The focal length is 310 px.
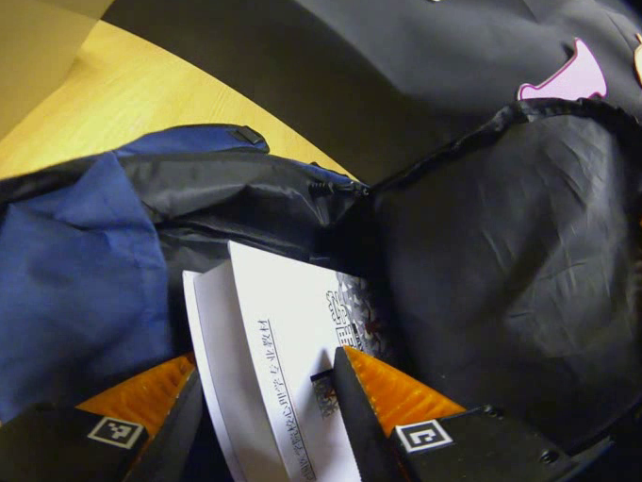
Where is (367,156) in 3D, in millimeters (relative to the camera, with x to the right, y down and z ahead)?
(86, -171, 510)

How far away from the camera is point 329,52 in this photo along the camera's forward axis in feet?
1.106

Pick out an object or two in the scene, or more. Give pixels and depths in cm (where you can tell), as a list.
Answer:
- schoolbag [77,286]
- white book [271,380]: 10.6 cm

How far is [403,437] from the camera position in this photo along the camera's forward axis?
65 mm

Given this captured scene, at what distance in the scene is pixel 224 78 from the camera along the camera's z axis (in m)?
0.366

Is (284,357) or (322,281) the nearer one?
(284,357)

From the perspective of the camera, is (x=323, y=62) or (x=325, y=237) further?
(x=323, y=62)

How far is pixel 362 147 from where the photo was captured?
0.494 metres

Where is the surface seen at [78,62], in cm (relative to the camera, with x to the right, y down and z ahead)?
(-24.1, -21.1, 17.3)

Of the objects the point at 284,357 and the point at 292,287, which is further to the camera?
the point at 292,287

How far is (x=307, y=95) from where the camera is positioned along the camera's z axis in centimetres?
40.2

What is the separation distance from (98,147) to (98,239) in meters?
0.124

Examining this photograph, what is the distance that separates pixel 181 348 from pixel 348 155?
18.23 inches

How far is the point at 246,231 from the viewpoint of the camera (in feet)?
0.631

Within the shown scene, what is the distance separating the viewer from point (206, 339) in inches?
4.55

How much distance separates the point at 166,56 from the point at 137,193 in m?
0.323

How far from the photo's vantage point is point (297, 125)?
454 mm

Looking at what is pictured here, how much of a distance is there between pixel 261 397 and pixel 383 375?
0.174 feet
